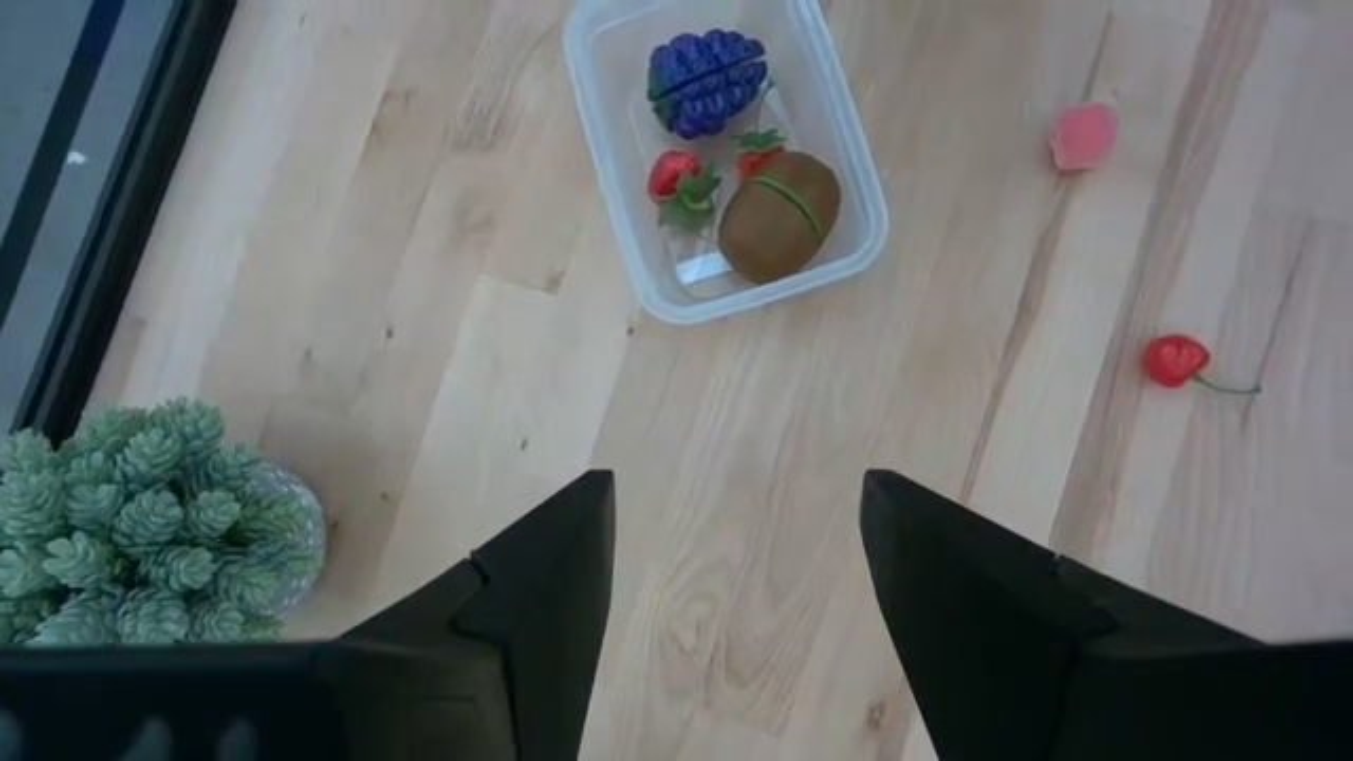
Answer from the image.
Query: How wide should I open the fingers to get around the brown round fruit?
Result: 1.9 inches
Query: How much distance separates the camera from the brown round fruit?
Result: 12.5 inches
